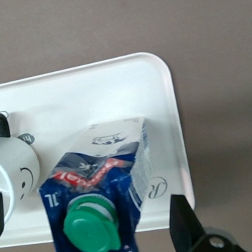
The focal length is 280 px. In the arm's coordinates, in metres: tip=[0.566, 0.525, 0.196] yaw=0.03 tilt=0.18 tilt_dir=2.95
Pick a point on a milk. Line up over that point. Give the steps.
Milk: at (102, 203)
Going straight down, the gripper lands at: (90, 200)
Error right in the picture ≈ 0.007 m
Error up in the picture ≈ -0.002 m
Picture right, in the arm's axes = (cos(yaw), sin(yaw)) = (cos(0.03), sin(0.03)) = (1.000, 0.030)
Picture up, in the arm's axes = (-sin(yaw), cos(yaw)) = (-0.030, 1.000)
Move = error right × picture right + error up × picture up = 0.007 × (1.000, 0.030) + (-0.002) × (-0.030, 1.000) = (0.007, -0.002) m
Target = tip + move = (0.566, 0.525) + (0.007, -0.002) = (0.573, 0.523) m
Distance to move = √(0.007² + (-0.002)²) = 0.007 m
Lined up to begin with (within 0.02 m)? 0.007 < 0.02, so yes
